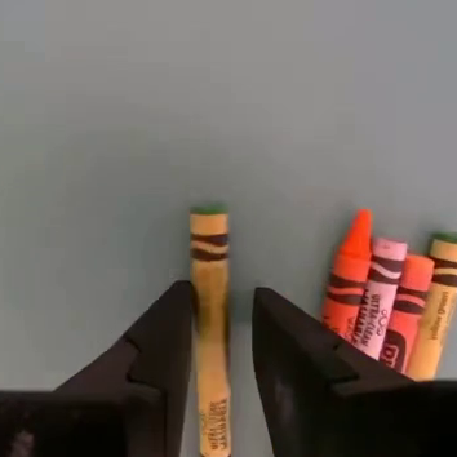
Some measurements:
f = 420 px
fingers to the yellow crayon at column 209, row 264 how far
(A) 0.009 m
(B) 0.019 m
B
